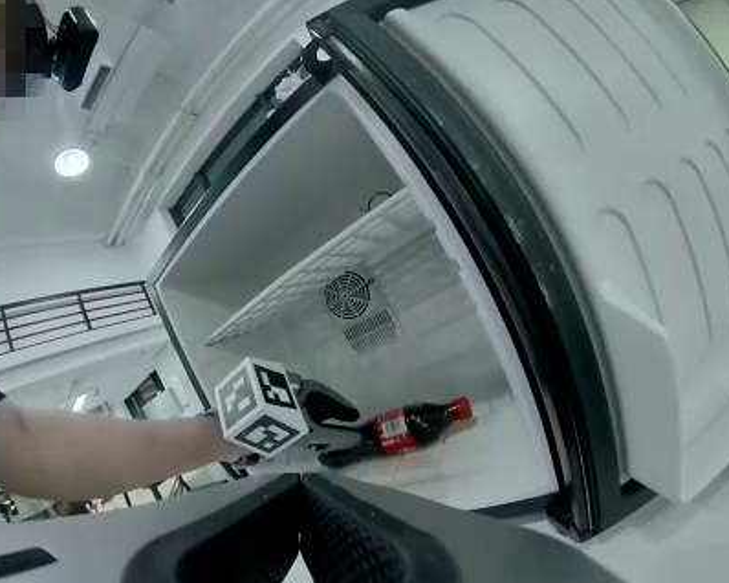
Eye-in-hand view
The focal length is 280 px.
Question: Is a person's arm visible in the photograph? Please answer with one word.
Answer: Yes

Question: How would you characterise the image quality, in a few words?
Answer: Slightly soft, with wide-angle distortion

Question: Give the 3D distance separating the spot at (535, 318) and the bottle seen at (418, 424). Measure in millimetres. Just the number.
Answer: 276

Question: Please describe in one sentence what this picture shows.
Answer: A hand-held gripper with a patterned marker cube reaches into an open, white-lined refrigerator where a dark bottle with a red cap and red label is lying.

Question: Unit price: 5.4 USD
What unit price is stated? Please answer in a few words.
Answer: 5.4 USD

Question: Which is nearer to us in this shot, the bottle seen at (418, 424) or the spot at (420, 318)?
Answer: bottle seen at (418, 424)

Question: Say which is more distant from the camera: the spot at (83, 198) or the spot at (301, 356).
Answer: spot at (83, 198)

